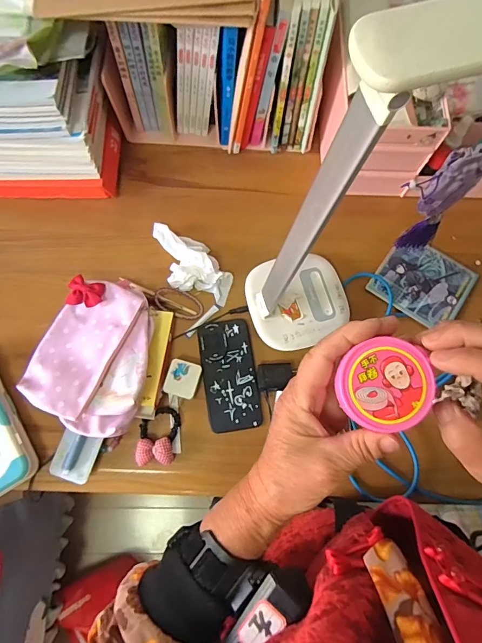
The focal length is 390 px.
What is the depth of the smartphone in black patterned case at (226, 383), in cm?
58.6
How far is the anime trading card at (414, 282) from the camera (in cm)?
63.6
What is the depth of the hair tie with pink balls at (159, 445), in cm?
55.7
